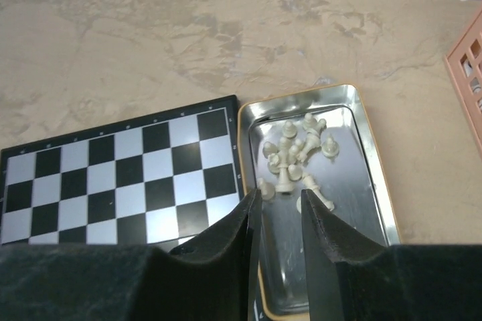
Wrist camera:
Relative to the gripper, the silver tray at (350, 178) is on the right.
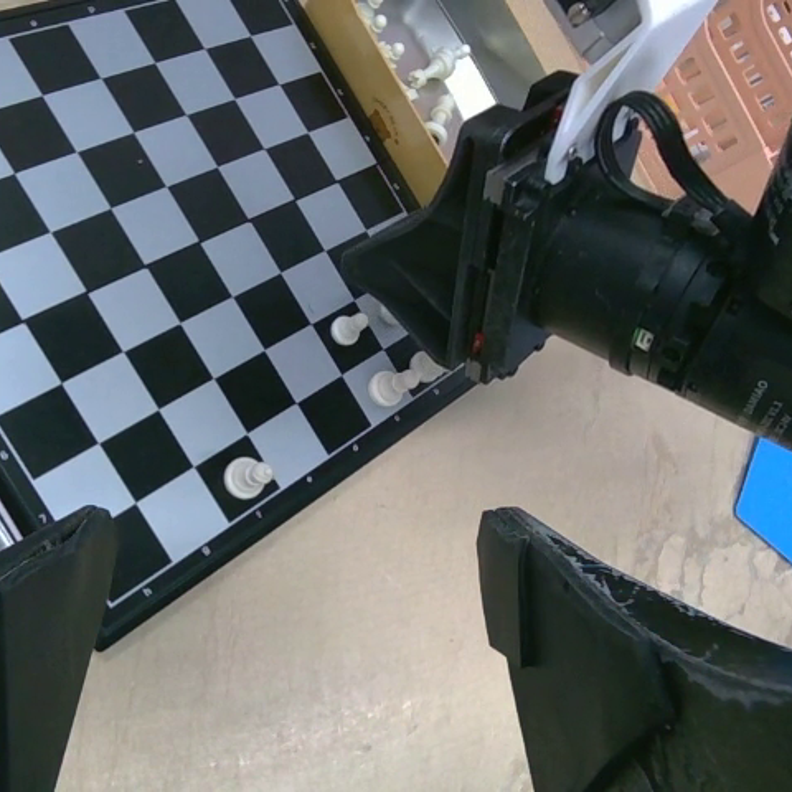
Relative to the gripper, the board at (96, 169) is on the left.
